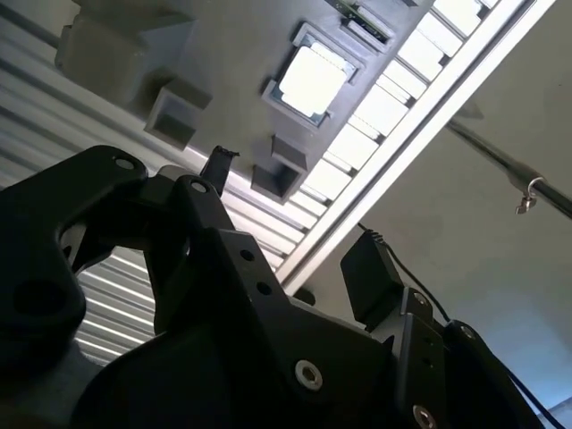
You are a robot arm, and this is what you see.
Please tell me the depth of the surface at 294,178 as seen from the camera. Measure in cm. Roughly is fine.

around 29 centimetres

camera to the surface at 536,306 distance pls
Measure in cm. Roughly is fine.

around 159 centimetres

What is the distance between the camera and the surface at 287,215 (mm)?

around 362 millimetres

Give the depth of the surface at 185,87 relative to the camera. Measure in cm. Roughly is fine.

around 28 centimetres

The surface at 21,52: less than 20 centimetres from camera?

nope

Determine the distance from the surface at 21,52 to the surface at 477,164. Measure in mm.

around 1275 millimetres

